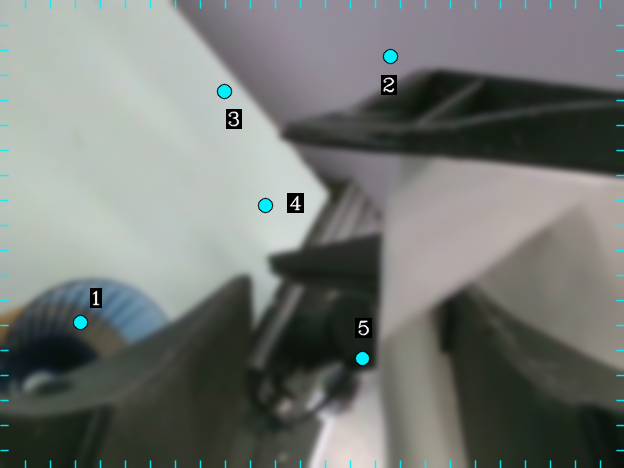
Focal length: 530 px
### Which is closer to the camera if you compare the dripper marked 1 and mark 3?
The dripper marked 1

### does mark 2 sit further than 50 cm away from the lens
Yes

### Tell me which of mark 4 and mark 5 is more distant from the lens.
Mark 4

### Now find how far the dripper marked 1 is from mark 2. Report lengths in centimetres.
Roughly 55.3 cm

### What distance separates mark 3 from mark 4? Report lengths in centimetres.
Roughly 16.5 cm

